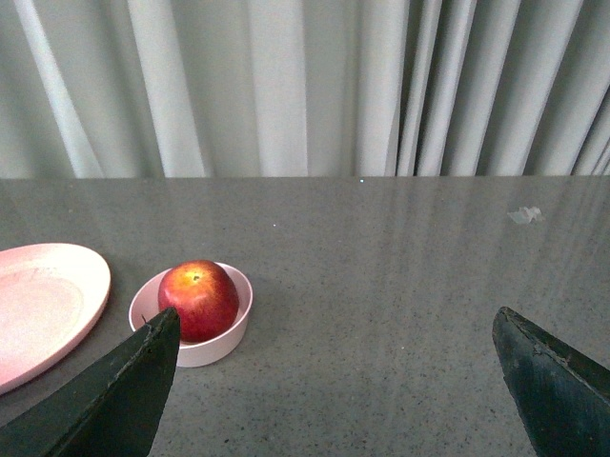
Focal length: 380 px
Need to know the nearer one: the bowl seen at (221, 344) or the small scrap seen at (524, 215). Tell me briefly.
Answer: The bowl.
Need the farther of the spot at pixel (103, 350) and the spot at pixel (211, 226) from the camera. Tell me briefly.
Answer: The spot at pixel (211, 226).
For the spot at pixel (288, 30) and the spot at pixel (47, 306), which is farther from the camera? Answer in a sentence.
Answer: That's the spot at pixel (288, 30).
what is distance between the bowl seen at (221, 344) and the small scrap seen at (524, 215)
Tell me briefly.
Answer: About 20.2 in.
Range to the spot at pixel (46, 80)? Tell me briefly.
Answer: Maybe 24.3 in.
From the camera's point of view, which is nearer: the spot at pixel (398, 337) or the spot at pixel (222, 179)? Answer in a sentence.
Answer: That would be the spot at pixel (398, 337).
